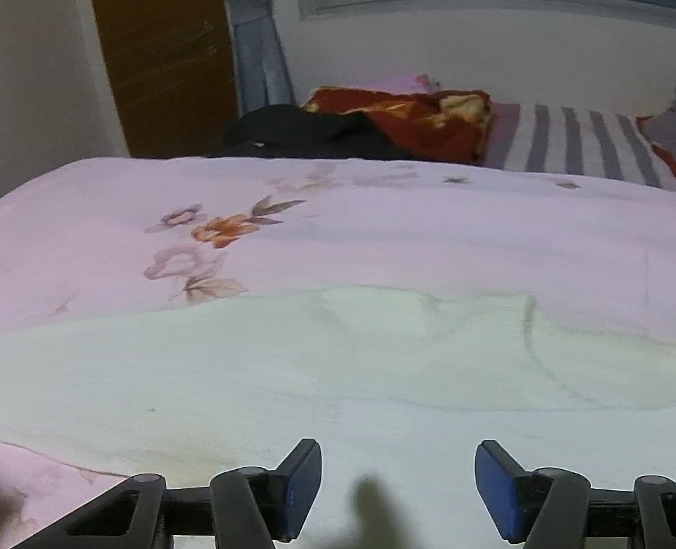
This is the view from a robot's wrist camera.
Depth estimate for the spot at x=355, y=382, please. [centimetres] About 23.2 centimetres
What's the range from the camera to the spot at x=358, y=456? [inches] About 7.7 inches
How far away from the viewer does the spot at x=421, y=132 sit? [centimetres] About 109.8 centimetres
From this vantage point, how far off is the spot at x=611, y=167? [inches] About 41.6 inches
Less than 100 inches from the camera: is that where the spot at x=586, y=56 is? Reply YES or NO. YES
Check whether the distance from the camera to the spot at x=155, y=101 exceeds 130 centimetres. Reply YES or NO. YES
